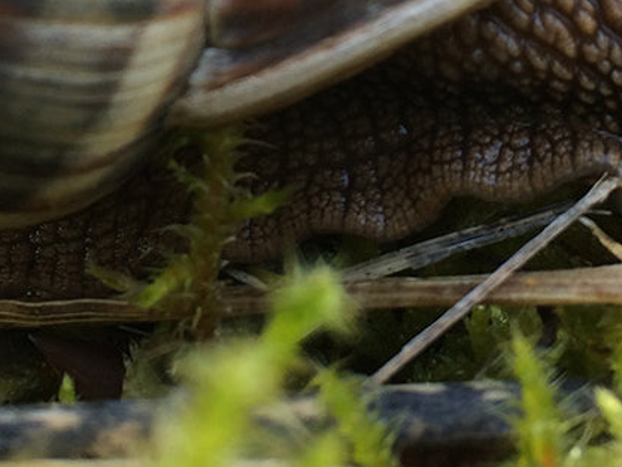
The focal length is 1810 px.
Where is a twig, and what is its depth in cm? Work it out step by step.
Position in the image: (492, 281)
Edge pixels: (370, 382), (612, 181)
Size in the image = sqrt((612 - 370)^2 + (382 - 181)^2) = 315 px
True size ≈ 1.5 cm
Distance = focal length * true size / size in the image = 1810 * 1.5 / 315 = 8.6 cm
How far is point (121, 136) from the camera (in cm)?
8.4
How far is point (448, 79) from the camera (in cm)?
9.1
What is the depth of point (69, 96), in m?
0.082
